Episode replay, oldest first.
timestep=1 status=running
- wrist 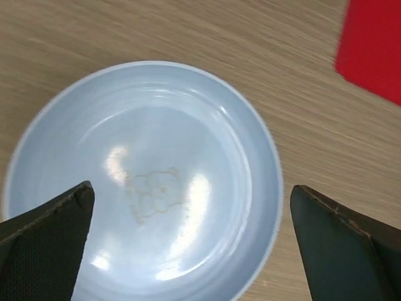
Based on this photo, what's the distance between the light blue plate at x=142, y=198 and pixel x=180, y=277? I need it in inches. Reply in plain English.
Best guess: 2.7 in.
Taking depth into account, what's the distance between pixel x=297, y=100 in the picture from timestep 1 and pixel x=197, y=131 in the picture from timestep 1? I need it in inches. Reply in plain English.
4.4 in or so.
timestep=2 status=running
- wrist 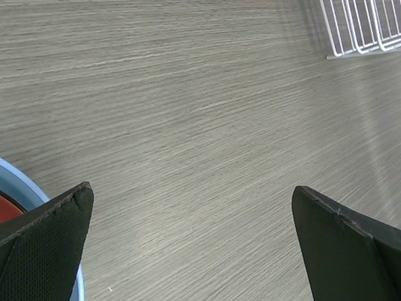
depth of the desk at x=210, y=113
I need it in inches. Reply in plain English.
I'd estimate 11.7 in.
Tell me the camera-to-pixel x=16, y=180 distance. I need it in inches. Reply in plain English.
Pixel x=16, y=180 sits about 7.1 in away.
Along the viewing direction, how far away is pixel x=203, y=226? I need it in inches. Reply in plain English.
Roughly 11.1 in from the viewpoint.
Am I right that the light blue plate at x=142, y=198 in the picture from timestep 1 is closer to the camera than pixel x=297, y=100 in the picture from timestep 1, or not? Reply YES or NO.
YES
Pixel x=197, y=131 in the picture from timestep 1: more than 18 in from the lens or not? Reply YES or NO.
NO
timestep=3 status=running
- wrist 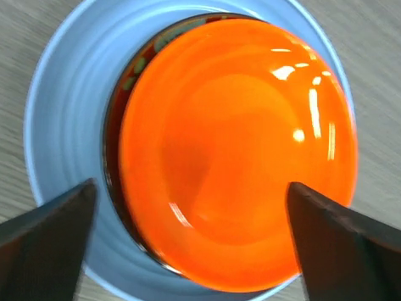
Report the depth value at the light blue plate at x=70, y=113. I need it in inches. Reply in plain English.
6.9 in from the camera.
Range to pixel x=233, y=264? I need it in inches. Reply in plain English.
I'd say 7.2 in.
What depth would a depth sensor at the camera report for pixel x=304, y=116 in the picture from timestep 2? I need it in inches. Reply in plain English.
I'd say 14.8 in.
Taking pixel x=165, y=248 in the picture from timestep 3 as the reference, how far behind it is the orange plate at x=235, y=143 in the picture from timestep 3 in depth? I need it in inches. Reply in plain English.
Depth difference is 1.2 in.
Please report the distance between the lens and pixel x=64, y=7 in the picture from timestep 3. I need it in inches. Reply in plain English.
Roughly 7.1 in.
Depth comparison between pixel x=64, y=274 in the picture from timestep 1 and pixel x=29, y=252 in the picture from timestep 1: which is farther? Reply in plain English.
That would be pixel x=64, y=274 in the picture from timestep 1.
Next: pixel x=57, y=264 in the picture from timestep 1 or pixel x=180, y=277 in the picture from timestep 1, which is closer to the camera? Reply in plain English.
Pixel x=57, y=264 in the picture from timestep 1 is closer.
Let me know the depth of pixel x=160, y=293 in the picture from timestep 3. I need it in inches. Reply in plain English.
Looks like 6.9 in.
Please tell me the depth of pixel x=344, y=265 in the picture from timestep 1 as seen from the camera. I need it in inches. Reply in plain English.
That's 3.8 in.
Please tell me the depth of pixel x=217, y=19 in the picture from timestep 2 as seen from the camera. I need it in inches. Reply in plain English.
It's 12.2 in away.
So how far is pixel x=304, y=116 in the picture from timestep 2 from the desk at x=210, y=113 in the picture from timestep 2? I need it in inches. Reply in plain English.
About 5.3 in.
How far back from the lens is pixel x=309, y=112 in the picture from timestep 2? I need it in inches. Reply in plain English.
Depth: 15.0 in.
